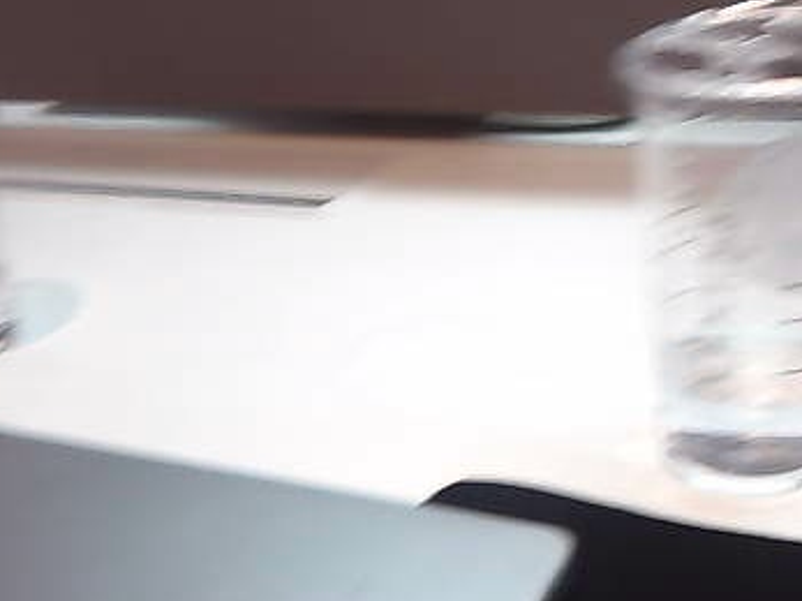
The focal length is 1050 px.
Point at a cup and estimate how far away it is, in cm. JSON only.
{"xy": [773, 107], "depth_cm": 29.0}
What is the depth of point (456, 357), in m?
0.487
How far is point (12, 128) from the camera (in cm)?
90.4
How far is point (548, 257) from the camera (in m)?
0.577
